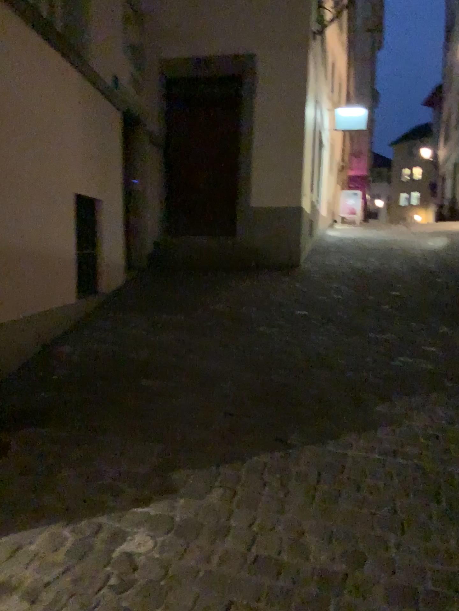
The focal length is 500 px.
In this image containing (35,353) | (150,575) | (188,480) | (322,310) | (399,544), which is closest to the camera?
(150,575)

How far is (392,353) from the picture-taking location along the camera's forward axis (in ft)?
12.0

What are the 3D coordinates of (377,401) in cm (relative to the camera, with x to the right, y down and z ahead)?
(86, 59, 290)

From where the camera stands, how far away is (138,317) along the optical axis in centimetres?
449

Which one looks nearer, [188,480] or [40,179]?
[188,480]

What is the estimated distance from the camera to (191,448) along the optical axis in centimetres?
239

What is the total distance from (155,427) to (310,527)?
1014 mm

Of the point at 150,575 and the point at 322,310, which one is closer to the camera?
the point at 150,575

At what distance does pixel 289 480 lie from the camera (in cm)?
215

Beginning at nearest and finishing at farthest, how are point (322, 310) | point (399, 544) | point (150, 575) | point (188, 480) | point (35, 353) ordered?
point (150, 575), point (399, 544), point (188, 480), point (35, 353), point (322, 310)

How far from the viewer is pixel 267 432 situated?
2.55 m

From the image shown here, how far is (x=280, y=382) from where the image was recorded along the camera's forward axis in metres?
3.17

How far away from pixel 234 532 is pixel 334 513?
0.40 m

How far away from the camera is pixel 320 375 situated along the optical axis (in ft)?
10.8

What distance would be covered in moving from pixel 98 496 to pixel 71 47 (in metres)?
3.82

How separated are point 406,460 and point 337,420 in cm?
46

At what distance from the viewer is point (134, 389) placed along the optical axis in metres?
3.04

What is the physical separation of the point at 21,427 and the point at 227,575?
1.43 m

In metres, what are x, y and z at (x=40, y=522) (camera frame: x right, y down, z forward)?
(-0.70, 0.83, 1.88)

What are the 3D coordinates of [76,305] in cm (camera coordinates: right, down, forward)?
(-144, 6, 477)

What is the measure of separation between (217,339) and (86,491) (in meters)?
2.03

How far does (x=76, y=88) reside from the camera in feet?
15.1
